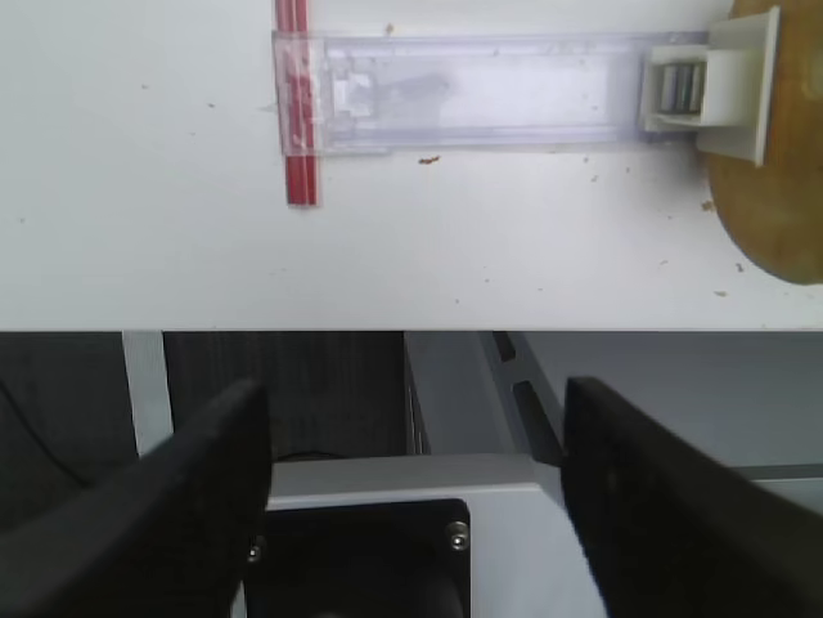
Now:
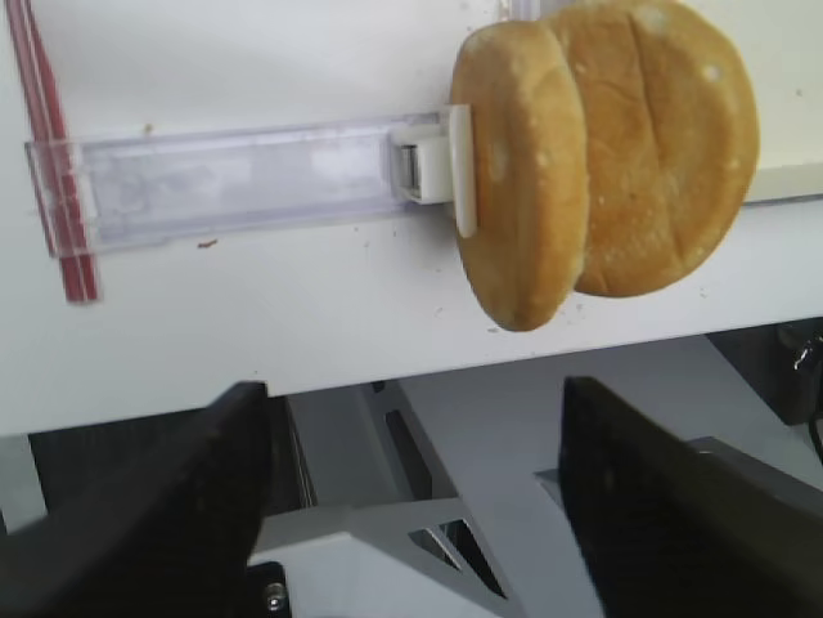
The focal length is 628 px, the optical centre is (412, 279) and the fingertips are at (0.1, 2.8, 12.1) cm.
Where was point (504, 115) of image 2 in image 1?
out of view
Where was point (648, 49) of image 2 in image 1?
out of view
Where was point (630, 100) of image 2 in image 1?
out of view
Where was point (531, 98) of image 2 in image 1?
out of view
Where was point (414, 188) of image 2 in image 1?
[676, 112]
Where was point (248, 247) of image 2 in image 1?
[471, 169]
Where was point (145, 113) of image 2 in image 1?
[388, 13]
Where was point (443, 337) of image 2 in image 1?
[662, 294]
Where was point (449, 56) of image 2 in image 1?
out of view
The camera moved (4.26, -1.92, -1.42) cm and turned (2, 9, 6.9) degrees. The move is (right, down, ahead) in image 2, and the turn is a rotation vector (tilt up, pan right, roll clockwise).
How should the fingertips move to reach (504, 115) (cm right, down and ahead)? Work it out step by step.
In image 1: out of view, so can't triangulate
Estimated depth ≈ 16.6 cm
Right of the camera = (x − centre x) × depth / focal length = (504 − 412) × 16.6 / 628 = 2.4 cm
Down from the camera = (y − centre y) × depth / focal length = (115 − 279) × 16.6 / 628 = -4.3 cm
Offset = (right, down, depth) − fingertips = (2.4, -4.3, 16.6) − (0.1, 2.8, 12.1) = (2.3, -7.1, 4.5) cm
Would the fingertips close on that exact spot? no
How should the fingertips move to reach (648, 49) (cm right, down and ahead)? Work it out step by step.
In image 1: out of view, so can't triangulate
Estimated depth ≈ 17.2 cm
Right of the camera = (x − centre x) × depth / focal length = (648 − 412) × 17.2 / 628 = 6.5 cm
Down from the camera = (y − centre y) × depth / focal length = (49 − 279) × 17.2 / 628 = -6.3 cm
Offset = (right, down, depth) − fingertips = (6.5, -6.3, 17.2) − (0.1, 2.8, 12.1) = (6.4, -9.1, 5.1) cm
Would the fingertips close on that exact spot? no
